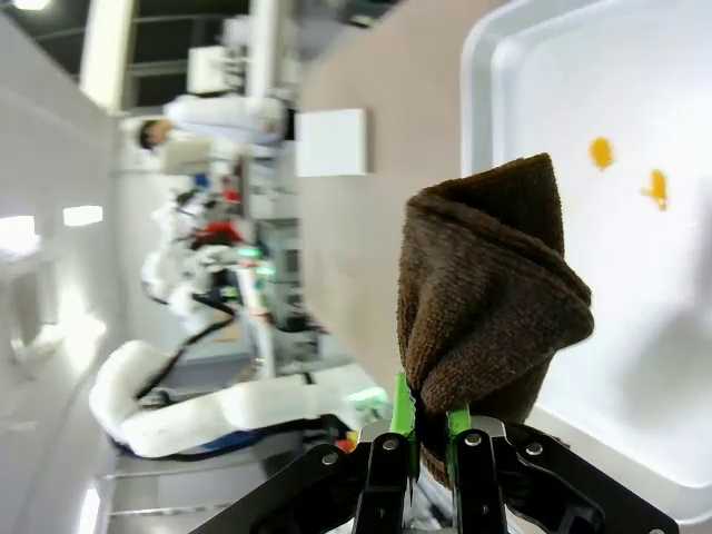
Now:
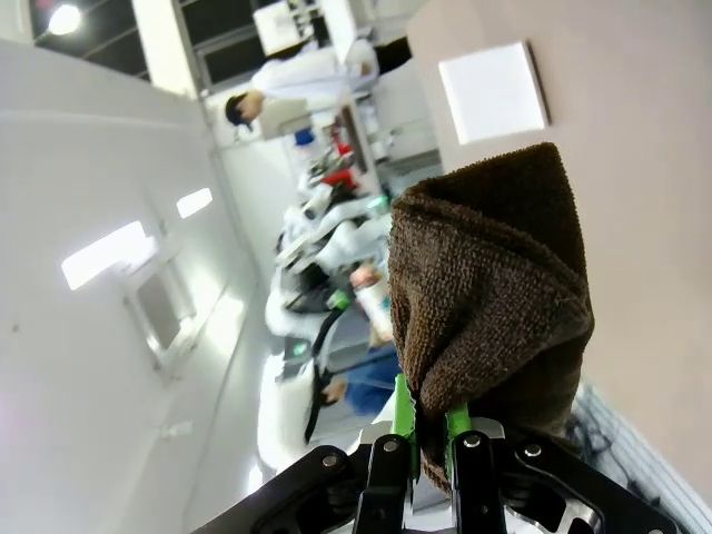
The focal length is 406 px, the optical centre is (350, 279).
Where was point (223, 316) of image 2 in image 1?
[83, 333]
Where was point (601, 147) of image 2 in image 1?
[397, 188]
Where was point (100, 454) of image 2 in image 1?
out of view
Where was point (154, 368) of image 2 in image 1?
[9, 361]
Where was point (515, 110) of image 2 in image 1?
[343, 159]
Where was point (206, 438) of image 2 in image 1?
[47, 447]
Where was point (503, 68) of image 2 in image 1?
[344, 126]
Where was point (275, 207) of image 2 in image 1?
[154, 243]
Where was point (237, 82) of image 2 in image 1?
[156, 111]
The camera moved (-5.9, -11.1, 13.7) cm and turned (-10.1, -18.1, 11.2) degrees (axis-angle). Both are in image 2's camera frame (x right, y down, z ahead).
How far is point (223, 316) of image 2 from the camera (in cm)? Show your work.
Match in image 1: (83, 333)
Lens distortion: too large to triangulate
Depth by eye ~ 400.7 cm
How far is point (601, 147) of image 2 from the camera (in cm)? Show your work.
Match in image 1: (397, 188)
Lens distortion: too large to triangulate
Depth by eye ~ 34.0 cm
